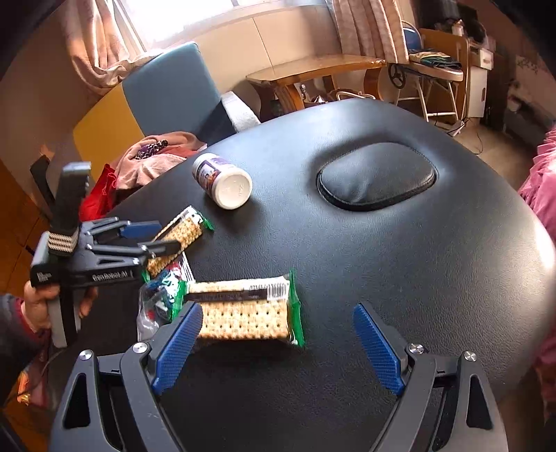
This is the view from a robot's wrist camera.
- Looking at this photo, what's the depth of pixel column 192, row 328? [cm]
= 9.9
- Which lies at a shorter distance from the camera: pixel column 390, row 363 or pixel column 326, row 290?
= pixel column 390, row 363
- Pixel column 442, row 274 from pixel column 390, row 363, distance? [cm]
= 12.4
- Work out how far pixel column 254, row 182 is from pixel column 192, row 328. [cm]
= 22.4
